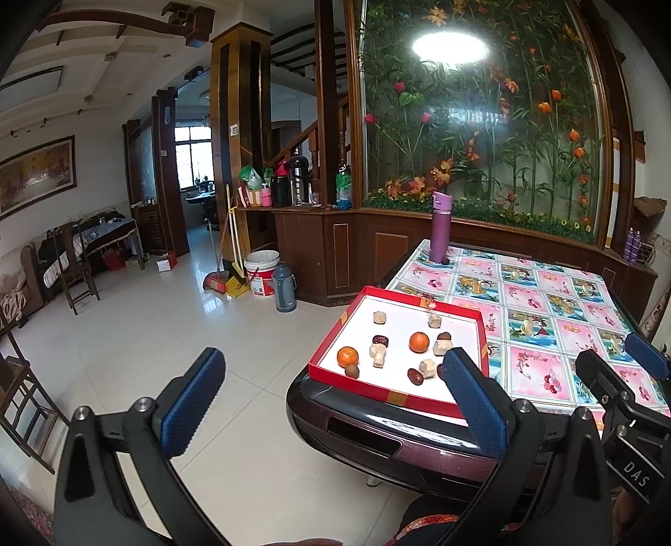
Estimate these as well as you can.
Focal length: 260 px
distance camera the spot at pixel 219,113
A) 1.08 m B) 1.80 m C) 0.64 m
B) 1.80 m

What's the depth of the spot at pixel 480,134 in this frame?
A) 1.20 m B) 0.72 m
A) 1.20 m

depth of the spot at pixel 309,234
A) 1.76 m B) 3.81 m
A) 1.76 m

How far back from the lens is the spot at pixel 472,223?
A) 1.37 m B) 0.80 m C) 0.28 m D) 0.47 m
A) 1.37 m

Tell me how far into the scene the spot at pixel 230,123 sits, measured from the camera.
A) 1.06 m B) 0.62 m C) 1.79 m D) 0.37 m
C) 1.79 m

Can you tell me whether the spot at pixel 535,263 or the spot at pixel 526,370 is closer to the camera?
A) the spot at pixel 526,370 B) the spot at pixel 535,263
A) the spot at pixel 526,370

